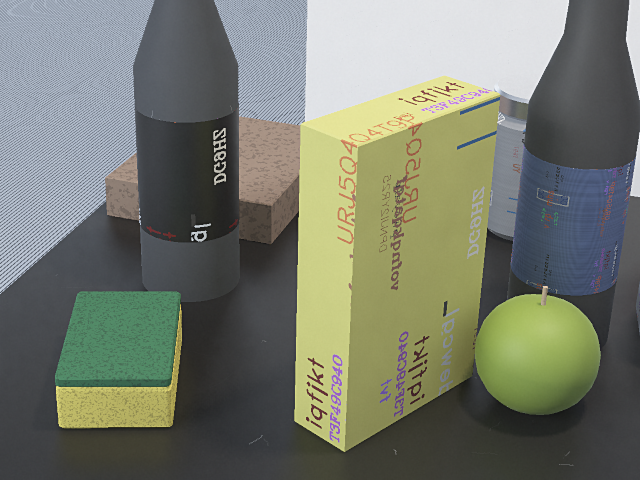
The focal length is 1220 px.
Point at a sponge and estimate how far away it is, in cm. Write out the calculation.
Pixel: (120, 360)
Edge pixels: (59, 359), (179, 359)
Apparent span = 179 - 59 = 120 px
Real span ≈ 6.2 cm
Distance from the camera = focal length × real span / apparent span = 1220 × 6.2 / 120 = 63.0 cm
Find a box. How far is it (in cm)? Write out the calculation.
Pixel: (390, 254)
Edge pixels: (368, 437), (402, 89)
Apparent span = √((402 - 368)² + (437 - 89)²) = 350 px
Real span ≈ 17.4 cm
Distance from the camera = focal length × real span / apparent span = 1220 × 17.4 / 350 = 60.7 cm
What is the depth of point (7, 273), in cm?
245.6
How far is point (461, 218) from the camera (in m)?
0.603
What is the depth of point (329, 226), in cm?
55.6
